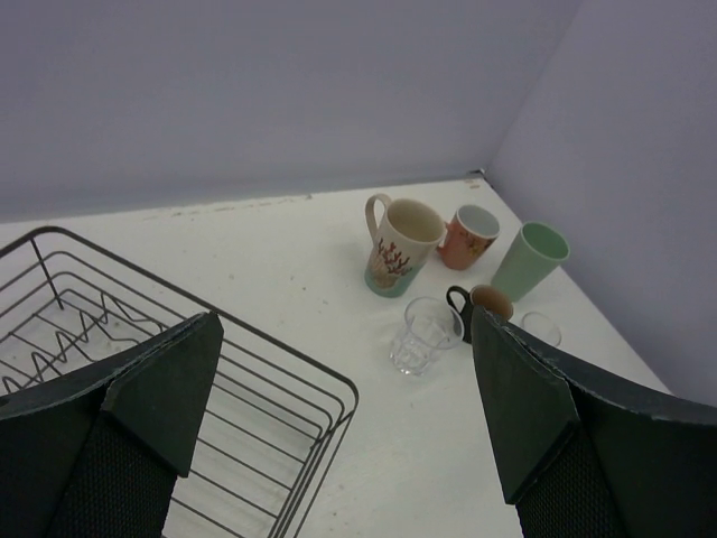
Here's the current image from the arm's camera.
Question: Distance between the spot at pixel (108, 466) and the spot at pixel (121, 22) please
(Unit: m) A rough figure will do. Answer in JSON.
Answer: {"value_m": 0.58}

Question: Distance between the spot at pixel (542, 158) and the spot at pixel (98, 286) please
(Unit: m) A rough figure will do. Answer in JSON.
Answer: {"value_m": 0.87}

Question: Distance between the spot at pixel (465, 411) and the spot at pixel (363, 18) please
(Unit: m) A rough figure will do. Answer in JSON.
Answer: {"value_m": 0.58}

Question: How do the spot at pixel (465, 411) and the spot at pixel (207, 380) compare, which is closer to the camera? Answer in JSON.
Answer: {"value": "spot at pixel (207, 380)"}

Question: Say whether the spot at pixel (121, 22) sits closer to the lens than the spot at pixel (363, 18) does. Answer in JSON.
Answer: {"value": true}

